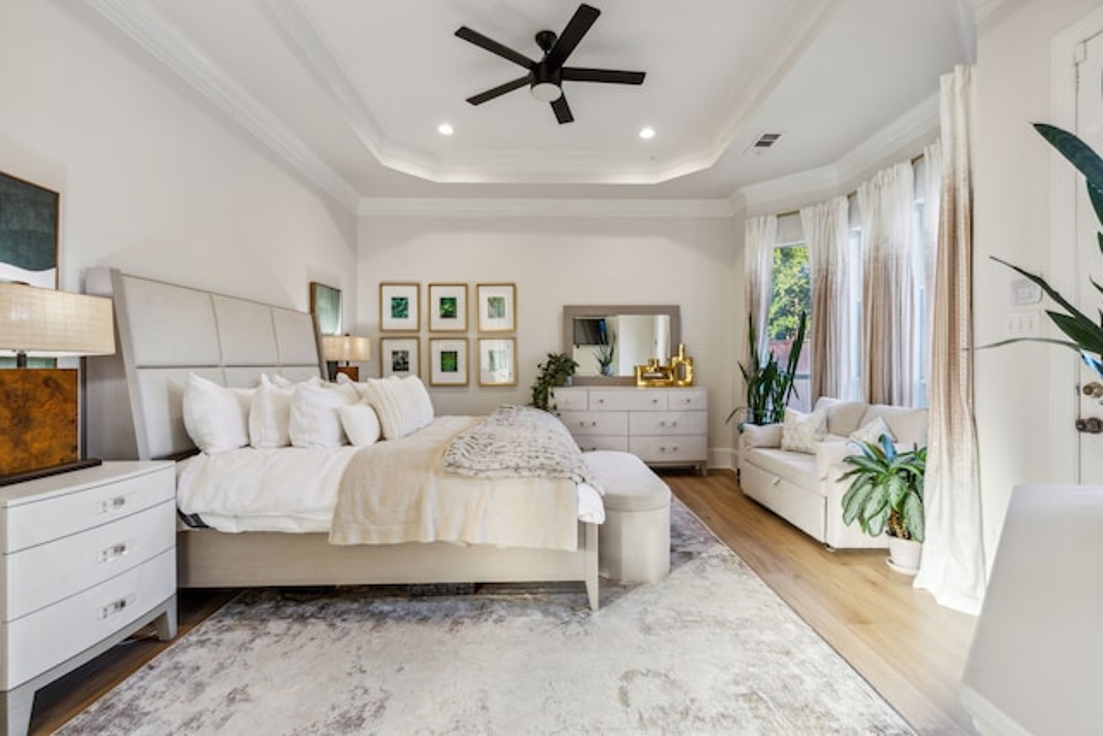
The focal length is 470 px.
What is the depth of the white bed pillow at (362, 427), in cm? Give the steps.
Edge pixels: (353, 403), (367, 446)
Actual size ≈ 25.5 cm
Size in the image = √((367 - 353)² + (446 - 403)²) = 45 px
Distance from the camera = focal length · actual size / size in the image = 470 · 25.5 / 45 = 266.3 cm
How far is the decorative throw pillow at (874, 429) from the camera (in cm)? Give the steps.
Edge pixels: (849, 438), (893, 434)
Actual size ≈ 29.0 cm
Size in the image = √((893 - 849)² + (438 - 434)²) = 44 px
Distance from the camera = focal length · actual size / size in the image = 470 · 29.0 / 44 = 309.8 cm
